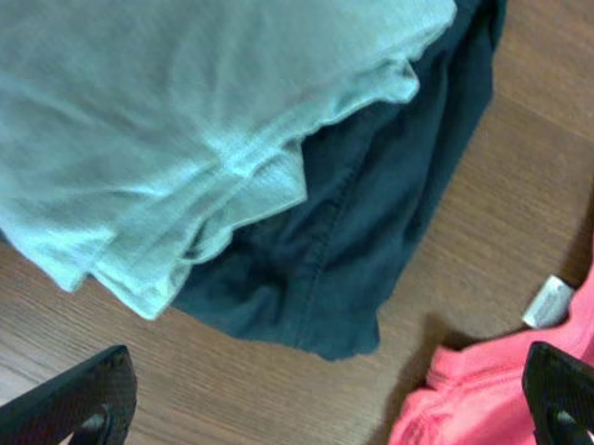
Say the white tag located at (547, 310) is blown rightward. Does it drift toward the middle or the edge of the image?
the edge
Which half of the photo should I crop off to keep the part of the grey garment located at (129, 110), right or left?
right
